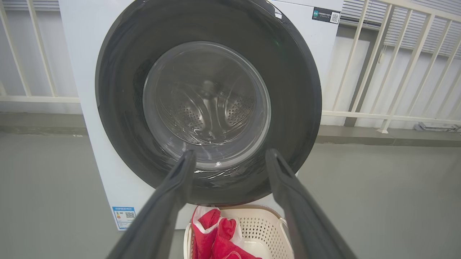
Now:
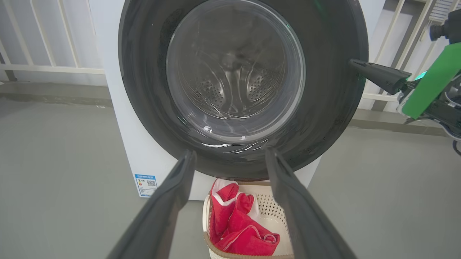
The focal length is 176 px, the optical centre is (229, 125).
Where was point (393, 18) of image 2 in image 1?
[352, 44]
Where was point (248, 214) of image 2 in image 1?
[231, 240]
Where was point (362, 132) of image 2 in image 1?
[337, 148]
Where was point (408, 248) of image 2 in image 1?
out of view
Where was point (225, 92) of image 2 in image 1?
[204, 118]
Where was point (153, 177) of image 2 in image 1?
[132, 208]
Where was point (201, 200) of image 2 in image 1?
[183, 229]
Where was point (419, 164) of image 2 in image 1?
[392, 174]
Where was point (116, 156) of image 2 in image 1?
[92, 188]
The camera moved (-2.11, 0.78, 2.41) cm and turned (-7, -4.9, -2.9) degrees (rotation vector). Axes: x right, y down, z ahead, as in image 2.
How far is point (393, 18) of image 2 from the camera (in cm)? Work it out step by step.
Match in image 1: (352, 44)
Lens distortion: too large to triangulate
Estimated depth ≈ 107.3 cm
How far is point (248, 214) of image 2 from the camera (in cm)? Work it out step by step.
Match in image 1: (231, 240)
Lens distortion: small
Without the rotation = (231, 240) rotated by (7, 4.9, 2.9) degrees = (241, 212)
Disparity in x = 241 − 248 = -7 px, too small to triangulate
Estimated depth ≈ 52.3 cm
